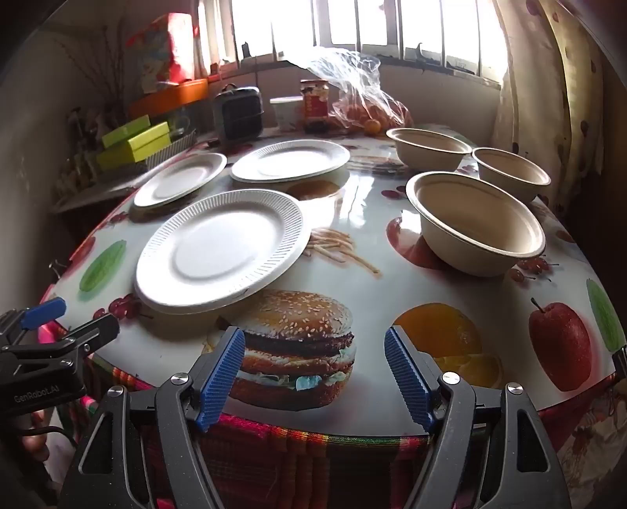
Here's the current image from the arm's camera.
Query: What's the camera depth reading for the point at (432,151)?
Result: 25.3 centimeters
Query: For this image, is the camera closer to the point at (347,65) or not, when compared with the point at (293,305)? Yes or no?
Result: No
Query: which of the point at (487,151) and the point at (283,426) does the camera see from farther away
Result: The point at (487,151)
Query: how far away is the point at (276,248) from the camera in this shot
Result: 19.7 centimeters
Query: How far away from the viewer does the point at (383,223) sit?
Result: 22.4 centimeters
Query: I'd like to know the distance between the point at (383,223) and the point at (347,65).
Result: 53.0 centimeters
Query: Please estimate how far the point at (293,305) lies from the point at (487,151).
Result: 37.4 centimeters
